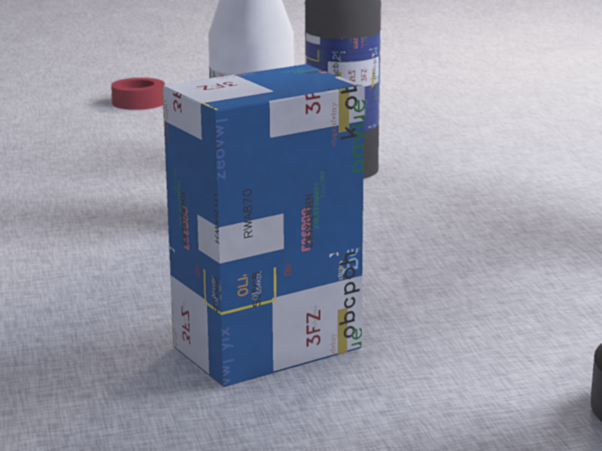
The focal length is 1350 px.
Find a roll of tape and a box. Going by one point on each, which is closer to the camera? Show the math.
Roll of tape: at (137, 93), depth ≈ 126.5 cm
Box: at (265, 219), depth ≈ 71.9 cm
Compare the depths: 71.9 < 126.5
Closer to the camera: box
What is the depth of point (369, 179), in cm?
107.5
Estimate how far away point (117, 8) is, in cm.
172.7
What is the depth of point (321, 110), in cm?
71.8
